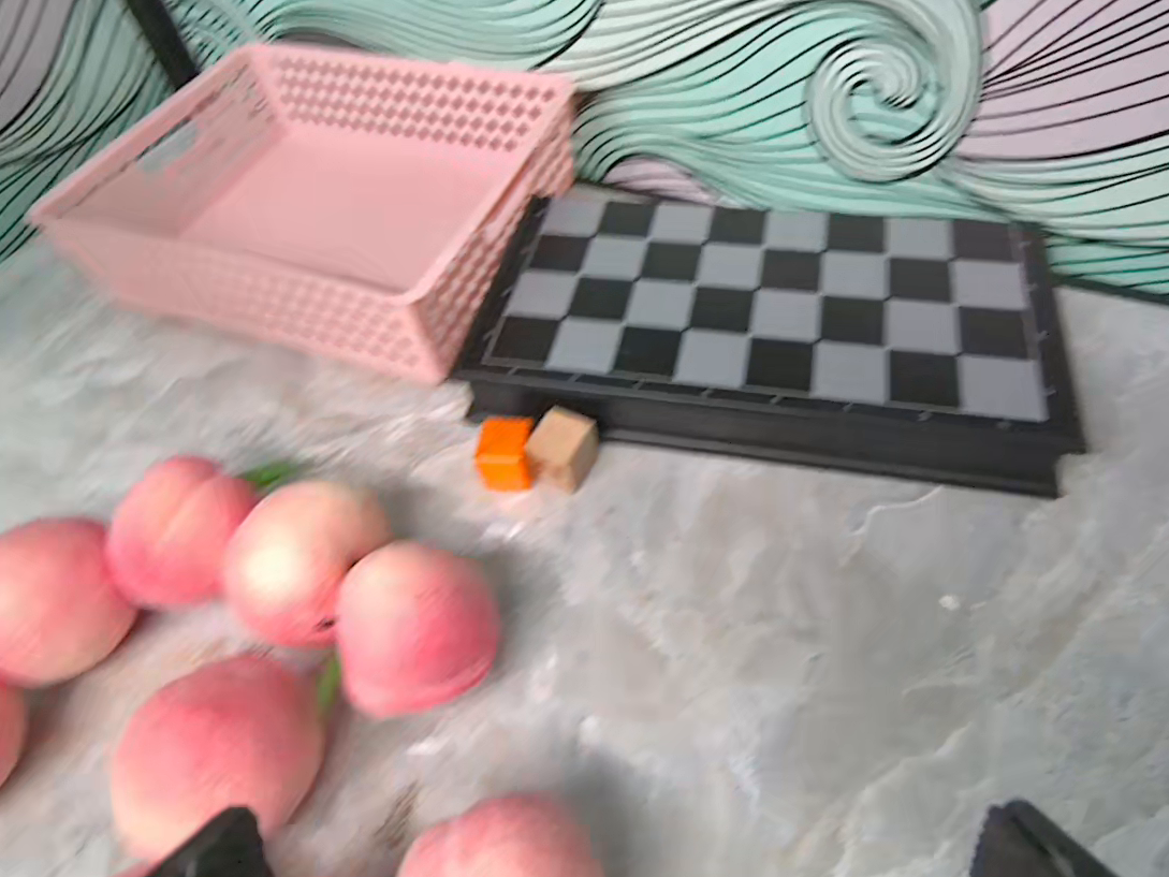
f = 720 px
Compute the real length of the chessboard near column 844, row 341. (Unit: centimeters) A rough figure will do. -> 35 centimeters.
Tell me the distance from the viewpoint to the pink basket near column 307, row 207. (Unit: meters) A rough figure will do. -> 0.62 meters.
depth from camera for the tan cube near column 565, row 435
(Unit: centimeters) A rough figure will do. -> 42 centimeters.
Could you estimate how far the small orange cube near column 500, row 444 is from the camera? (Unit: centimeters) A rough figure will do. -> 42 centimeters.
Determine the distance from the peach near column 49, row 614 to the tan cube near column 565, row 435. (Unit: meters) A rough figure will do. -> 0.27 meters.
